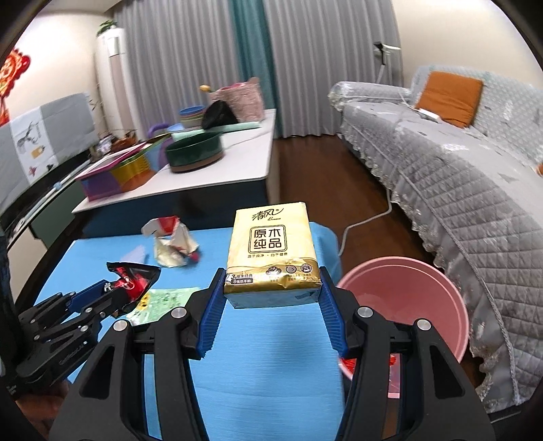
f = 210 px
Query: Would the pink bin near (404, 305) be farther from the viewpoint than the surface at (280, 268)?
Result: Yes
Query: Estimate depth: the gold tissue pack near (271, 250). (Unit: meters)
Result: Maybe 0.122 meters.
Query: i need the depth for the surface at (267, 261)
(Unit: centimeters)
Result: Looks like 11.6 centimeters.
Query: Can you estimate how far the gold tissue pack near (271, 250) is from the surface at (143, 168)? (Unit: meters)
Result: Roughly 0.456 meters.
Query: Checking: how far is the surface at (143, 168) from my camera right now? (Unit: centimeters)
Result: About 42.3 centimeters from the camera.
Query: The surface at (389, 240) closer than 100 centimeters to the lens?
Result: Yes
